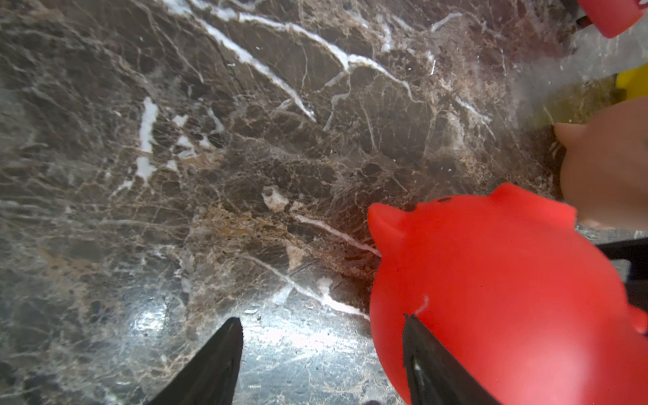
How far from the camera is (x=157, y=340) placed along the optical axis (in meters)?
0.119

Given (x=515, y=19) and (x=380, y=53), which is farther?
(x=515, y=19)

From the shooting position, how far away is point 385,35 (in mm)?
169

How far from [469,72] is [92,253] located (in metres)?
0.291

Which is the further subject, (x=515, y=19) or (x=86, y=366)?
(x=515, y=19)

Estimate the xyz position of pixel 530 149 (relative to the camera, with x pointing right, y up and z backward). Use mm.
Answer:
(219, 52, -236)

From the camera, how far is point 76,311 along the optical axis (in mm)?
107

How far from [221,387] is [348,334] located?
10.0cm

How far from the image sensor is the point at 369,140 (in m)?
0.165

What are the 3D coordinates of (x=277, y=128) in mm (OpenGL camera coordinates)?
(-26, 43, -141)

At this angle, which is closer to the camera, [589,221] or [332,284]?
[332,284]

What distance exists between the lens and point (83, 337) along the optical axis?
4.26 inches

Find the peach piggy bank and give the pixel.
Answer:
[603,167]

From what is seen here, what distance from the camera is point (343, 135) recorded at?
0.157 m

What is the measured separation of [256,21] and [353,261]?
15.6 centimetres

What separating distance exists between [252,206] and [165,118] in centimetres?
6.2

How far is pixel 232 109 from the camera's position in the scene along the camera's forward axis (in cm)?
13.1

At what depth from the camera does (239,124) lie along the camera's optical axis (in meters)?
0.132
